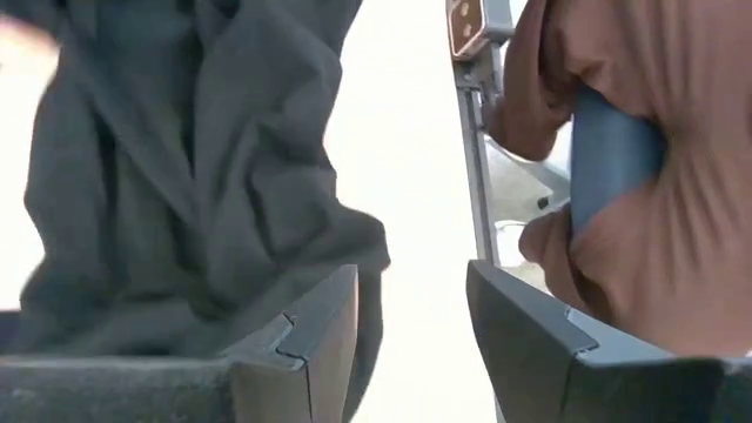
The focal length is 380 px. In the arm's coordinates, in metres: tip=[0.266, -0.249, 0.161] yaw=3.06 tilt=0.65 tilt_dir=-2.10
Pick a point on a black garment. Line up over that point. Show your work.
Black garment: at (194, 222)
Going straight down, the gripper lands at: (321, 293)
Gap right in the image ≈ -0.080 m
Gap up in the image ≈ 0.040 m
Image right, in the arm's axes = (cos(yaw), sin(yaw)) = (cos(3.06), sin(3.06)) = (-0.997, 0.082)
Image up, in the arm's axes = (-sin(yaw), cos(yaw)) = (-0.082, -0.997)
Move = gap right × image right + gap up × image up = -0.080 × (-0.997, 0.082) + 0.040 × (-0.082, -0.997) = (0.076, -0.046) m
Goal = tip + move = (0.266, -0.249) + (0.076, -0.046) = (0.342, -0.295) m
Distance to move = √(0.076² + (-0.046)²) = 0.089 m
Already lined up (within 0.02 m)? 0.089 ≥ 0.02, so no
